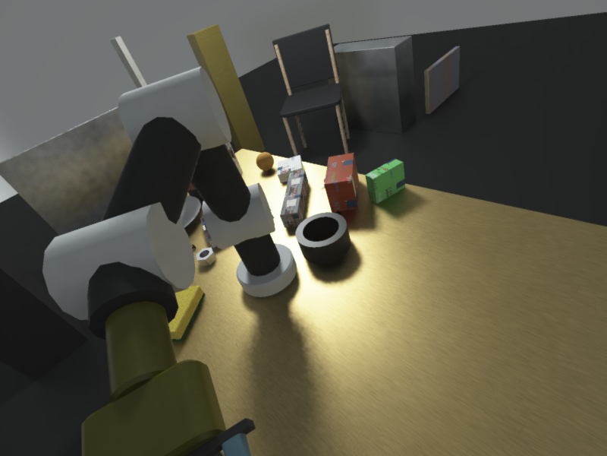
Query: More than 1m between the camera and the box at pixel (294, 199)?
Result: No
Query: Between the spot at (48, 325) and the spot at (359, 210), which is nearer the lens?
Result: The spot at (359, 210)
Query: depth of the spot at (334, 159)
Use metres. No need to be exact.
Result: About 0.79m
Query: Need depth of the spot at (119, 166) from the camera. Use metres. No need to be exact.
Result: About 1.20m
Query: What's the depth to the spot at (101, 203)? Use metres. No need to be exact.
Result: About 1.20m
